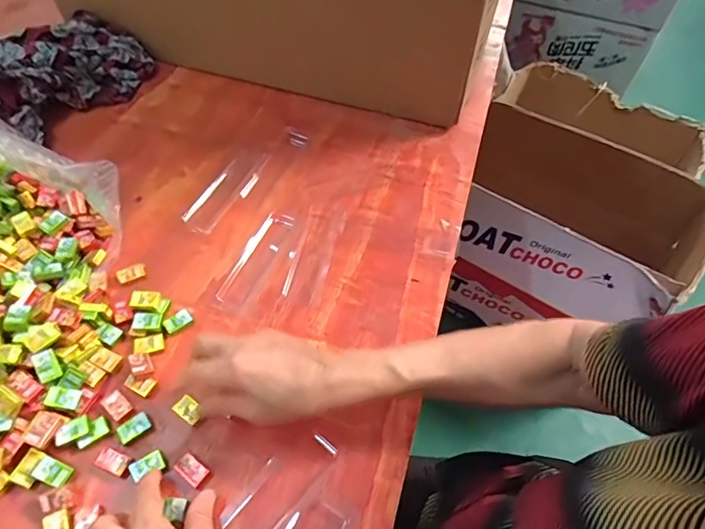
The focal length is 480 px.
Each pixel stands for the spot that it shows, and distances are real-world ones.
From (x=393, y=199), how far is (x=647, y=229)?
881 millimetres

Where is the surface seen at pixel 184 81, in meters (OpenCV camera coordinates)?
(-0.240, -0.262, 0.682)

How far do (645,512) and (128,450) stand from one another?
1.213 feet

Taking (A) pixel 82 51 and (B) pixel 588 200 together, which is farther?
(B) pixel 588 200

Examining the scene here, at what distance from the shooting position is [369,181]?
1.942 feet

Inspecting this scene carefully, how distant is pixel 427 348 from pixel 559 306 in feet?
2.380

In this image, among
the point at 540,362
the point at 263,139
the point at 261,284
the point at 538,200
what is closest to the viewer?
the point at 540,362

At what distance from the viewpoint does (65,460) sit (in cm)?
38.4

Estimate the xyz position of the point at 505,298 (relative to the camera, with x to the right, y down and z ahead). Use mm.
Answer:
(347, 77, 1084)

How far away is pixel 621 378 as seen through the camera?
315mm

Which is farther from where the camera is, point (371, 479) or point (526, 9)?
point (526, 9)

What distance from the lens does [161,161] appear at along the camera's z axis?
599 millimetres

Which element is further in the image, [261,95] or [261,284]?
[261,95]

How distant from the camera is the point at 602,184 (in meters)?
1.121

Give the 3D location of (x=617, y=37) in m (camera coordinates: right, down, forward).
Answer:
(0.958, -0.820, 1.725)

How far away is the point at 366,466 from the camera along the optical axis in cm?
39.2

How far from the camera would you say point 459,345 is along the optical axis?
1.242ft

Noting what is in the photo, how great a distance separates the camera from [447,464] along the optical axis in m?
0.509

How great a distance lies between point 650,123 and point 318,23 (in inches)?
45.46

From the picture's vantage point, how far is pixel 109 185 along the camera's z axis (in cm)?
51.5

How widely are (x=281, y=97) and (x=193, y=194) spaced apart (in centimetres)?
20.2

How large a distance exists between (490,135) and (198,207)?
0.759 metres

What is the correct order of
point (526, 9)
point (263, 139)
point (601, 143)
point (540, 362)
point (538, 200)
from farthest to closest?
1. point (526, 9)
2. point (538, 200)
3. point (601, 143)
4. point (263, 139)
5. point (540, 362)
